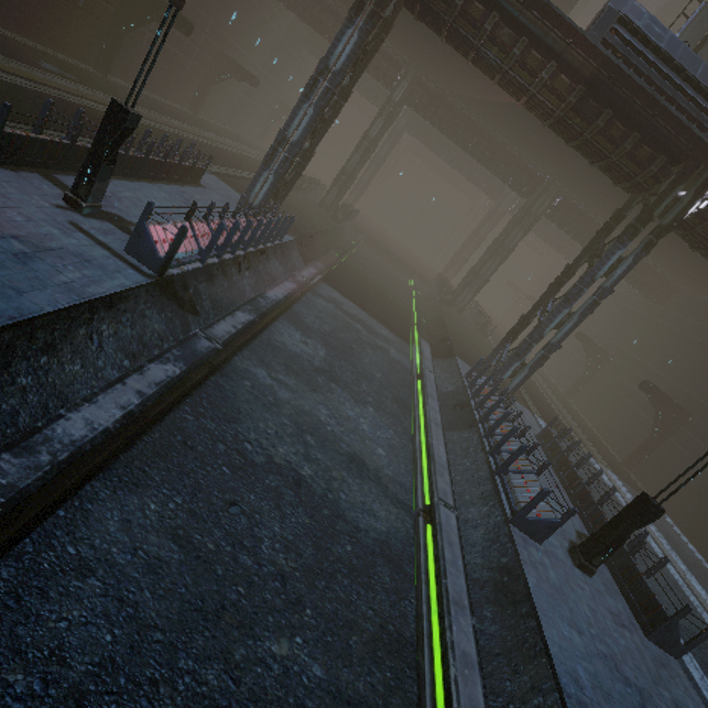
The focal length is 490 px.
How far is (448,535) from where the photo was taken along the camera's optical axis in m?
10.2

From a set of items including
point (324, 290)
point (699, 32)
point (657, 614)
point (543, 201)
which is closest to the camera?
point (657, 614)

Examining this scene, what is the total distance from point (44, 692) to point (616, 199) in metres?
34.7

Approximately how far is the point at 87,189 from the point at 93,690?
973cm

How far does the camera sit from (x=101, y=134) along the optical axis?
1037 centimetres

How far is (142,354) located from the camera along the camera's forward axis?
9.67m

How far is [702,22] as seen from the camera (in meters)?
26.1

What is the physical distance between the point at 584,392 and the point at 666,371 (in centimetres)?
782

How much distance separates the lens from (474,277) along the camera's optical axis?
132ft

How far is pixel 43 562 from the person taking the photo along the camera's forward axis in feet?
17.7

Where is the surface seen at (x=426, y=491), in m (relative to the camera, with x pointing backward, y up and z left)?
(-12.43, -3.59, -1.86)

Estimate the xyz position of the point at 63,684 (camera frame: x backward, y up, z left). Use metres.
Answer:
(-4.56, -3.25, 2.86)

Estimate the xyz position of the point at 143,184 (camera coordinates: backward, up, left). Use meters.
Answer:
(-15.66, 5.33, 6.69)

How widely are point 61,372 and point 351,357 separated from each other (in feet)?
37.9

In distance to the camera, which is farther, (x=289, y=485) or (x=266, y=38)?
(x=266, y=38)

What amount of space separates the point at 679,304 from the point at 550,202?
12.5 metres

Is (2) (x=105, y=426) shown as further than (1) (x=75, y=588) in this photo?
Yes

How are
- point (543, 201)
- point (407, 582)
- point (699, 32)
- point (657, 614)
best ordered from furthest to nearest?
1. point (543, 201)
2. point (699, 32)
3. point (657, 614)
4. point (407, 582)

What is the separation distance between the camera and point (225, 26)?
3667 cm

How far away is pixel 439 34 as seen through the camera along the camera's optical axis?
20029mm

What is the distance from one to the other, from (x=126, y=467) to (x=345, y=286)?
21.5m

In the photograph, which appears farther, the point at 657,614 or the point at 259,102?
the point at 259,102

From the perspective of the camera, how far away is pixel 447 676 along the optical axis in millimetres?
6924
